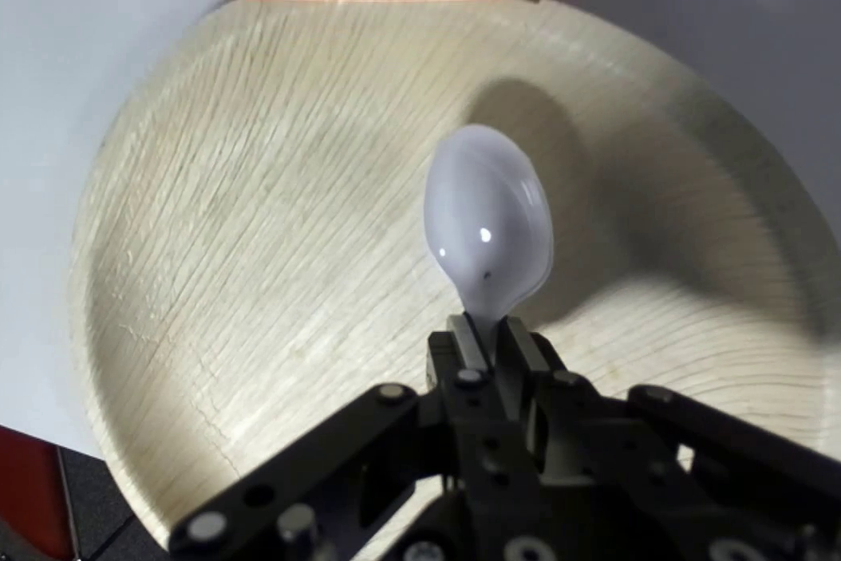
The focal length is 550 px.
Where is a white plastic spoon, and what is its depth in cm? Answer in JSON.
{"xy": [488, 211], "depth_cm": 15.9}
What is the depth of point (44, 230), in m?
0.23
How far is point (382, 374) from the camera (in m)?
0.20
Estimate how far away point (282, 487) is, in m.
0.09
